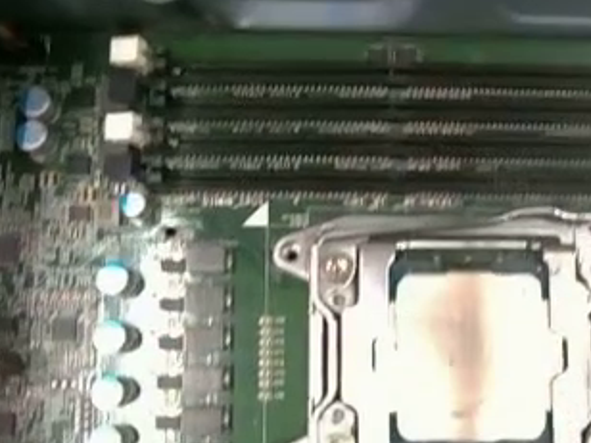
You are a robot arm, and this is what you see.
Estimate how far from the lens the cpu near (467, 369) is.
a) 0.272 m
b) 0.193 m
b
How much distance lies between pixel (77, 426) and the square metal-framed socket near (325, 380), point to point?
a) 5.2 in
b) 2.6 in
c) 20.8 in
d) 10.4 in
b
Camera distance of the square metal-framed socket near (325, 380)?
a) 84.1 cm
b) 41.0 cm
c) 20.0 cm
c
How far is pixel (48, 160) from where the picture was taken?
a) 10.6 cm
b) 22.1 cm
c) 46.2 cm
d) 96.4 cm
b
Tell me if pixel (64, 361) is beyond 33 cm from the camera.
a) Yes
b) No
b
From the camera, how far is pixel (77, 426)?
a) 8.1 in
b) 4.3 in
a
